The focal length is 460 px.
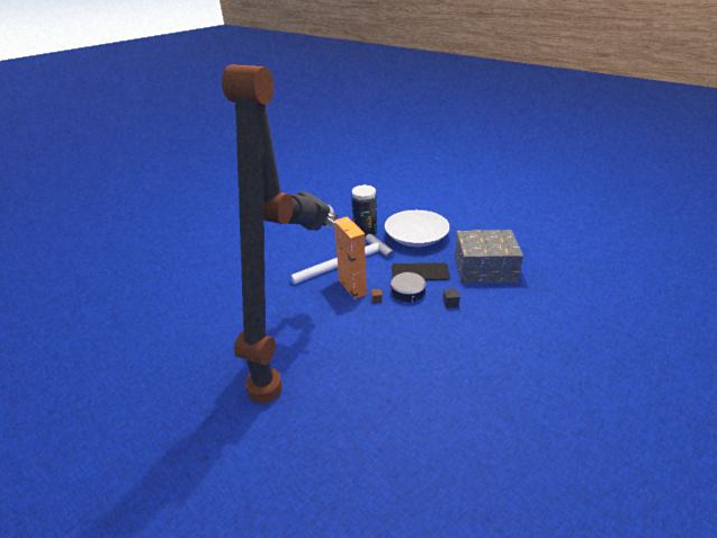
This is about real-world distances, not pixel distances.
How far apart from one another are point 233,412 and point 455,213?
92.5 centimetres

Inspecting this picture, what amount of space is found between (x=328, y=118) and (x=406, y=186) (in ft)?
2.830

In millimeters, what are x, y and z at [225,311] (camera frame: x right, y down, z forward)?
(-322, 102, 1125)

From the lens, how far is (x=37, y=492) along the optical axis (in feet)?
2.513

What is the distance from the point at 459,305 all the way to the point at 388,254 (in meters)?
0.258

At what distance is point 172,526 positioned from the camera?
0.712 m

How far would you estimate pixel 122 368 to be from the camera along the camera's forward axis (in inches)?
38.77

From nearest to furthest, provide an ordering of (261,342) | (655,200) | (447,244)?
1. (261,342)
2. (447,244)
3. (655,200)

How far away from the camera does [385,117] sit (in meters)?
2.286

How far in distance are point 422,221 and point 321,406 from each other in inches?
28.11

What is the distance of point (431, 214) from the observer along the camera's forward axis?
1395 mm

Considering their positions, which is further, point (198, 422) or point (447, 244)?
point (447, 244)

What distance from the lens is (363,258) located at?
1.087m

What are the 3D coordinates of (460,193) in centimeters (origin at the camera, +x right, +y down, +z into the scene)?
(35.3, -26.2, 158.9)

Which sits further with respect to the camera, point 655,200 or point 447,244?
point 655,200

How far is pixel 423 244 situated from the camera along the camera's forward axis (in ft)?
4.190

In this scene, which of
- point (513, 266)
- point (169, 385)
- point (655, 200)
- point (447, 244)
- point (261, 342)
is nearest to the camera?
point (261, 342)

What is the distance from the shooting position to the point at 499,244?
1164 millimetres

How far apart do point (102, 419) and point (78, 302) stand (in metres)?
0.424

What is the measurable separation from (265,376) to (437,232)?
0.709m

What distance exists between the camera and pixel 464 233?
121.4 centimetres

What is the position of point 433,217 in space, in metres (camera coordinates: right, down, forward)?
(0.227, -0.154, 1.391)

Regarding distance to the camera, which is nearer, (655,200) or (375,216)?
(375,216)
